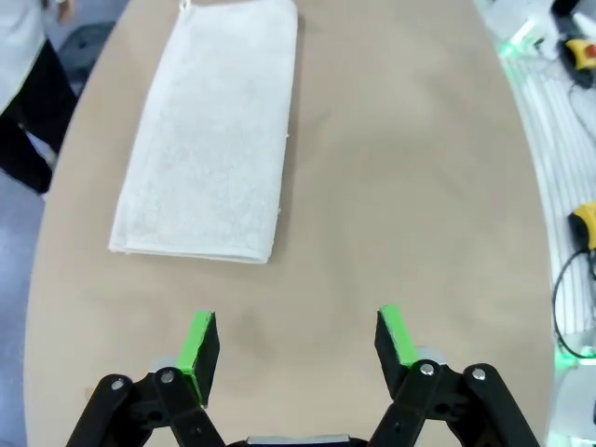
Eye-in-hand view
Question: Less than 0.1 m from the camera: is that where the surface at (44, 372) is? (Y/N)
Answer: N

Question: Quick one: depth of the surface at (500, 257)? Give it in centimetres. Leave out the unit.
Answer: 32.0

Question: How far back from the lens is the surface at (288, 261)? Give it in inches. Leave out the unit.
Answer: 12.3

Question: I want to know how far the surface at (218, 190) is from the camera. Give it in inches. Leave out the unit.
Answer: 12.9

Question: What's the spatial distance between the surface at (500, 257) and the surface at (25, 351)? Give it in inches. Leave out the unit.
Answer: 21.2

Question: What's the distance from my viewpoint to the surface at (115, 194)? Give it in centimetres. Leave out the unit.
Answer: 32.7

